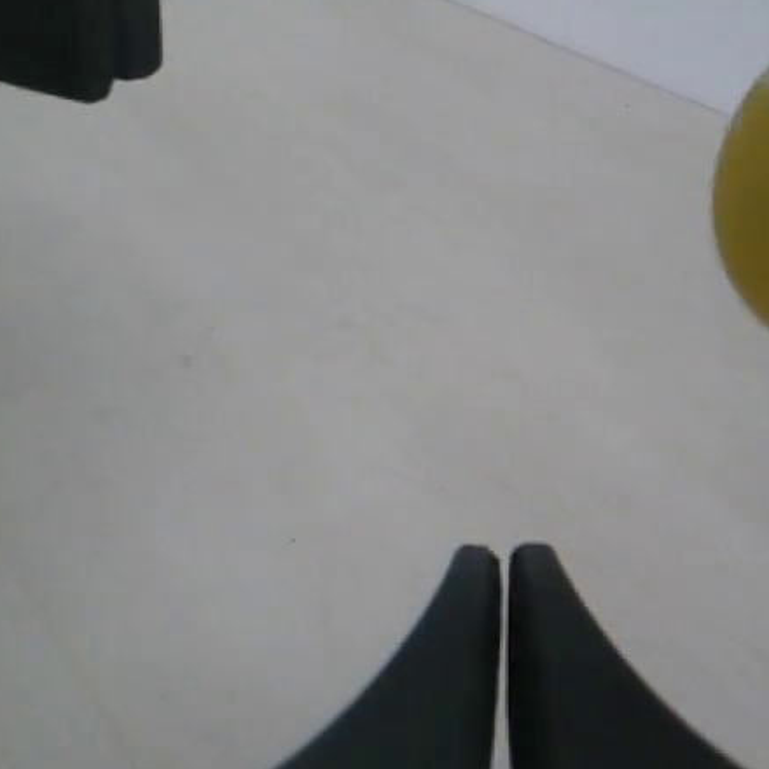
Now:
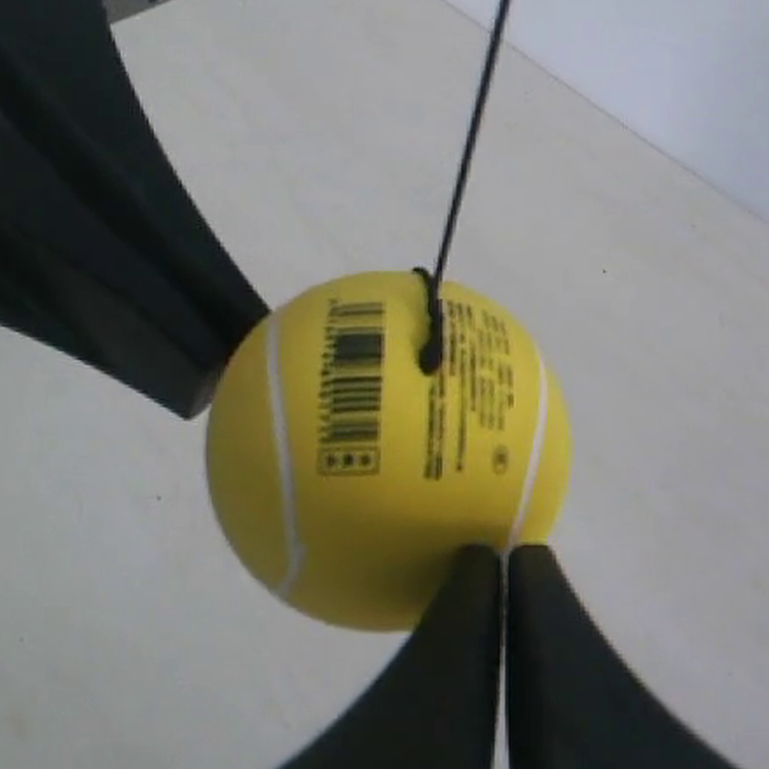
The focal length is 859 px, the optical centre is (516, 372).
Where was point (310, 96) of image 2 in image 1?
[411, 143]
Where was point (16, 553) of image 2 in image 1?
[161, 608]
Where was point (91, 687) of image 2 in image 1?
[242, 741]
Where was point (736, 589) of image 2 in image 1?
out of view
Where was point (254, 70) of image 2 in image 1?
[356, 128]
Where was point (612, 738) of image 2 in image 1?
on the gripper
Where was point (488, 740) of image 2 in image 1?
on the gripper
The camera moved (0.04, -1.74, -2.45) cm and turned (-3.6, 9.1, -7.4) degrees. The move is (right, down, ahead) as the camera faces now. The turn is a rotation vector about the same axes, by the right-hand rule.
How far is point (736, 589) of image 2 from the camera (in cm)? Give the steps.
Match in image 1: out of view, so can't triangulate
Depth by eye ≈ 30.7 cm
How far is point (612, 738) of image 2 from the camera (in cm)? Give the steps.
Match in image 1: it moves with the camera, so can't triangulate
Depth by eye ≈ 7.2 cm
